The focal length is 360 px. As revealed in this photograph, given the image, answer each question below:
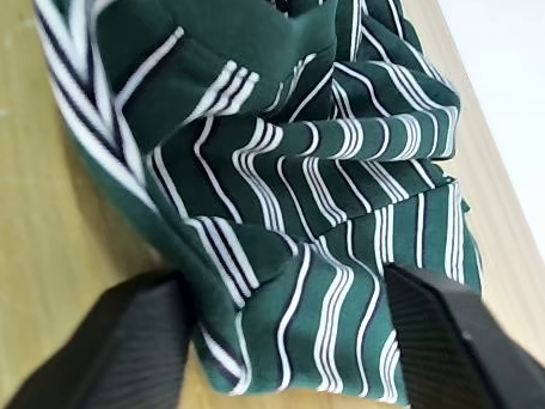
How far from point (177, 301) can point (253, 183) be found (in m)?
0.059

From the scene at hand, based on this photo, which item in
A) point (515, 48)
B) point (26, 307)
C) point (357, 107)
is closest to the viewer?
point (26, 307)

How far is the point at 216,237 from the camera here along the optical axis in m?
0.108

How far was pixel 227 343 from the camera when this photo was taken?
0.322 feet

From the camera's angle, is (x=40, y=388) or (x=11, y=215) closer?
(x=40, y=388)

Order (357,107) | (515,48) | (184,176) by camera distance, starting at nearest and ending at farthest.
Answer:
(184,176) < (357,107) < (515,48)

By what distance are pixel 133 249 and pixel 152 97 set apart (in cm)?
4.0

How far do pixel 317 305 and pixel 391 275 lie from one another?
4.0 cm

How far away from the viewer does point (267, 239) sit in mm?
119

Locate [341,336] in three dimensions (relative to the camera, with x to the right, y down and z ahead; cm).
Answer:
(2.6, 5.0, 13.3)

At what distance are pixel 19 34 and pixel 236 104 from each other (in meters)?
0.060

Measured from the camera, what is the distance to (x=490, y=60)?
0.601 meters

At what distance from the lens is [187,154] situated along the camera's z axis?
11.5 cm

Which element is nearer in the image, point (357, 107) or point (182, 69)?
point (182, 69)

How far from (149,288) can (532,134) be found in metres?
0.656

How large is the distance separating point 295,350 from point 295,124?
0.084 meters

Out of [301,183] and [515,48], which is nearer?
[301,183]

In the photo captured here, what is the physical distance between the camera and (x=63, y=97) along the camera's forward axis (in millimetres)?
82

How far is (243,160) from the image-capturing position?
0.424 ft

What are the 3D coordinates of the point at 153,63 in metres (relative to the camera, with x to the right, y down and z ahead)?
(-0.030, -0.036, 0.096)

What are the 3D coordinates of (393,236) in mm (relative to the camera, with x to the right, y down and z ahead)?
(61, 16, 185)

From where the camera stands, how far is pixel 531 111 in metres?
0.573

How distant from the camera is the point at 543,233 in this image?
0.565m
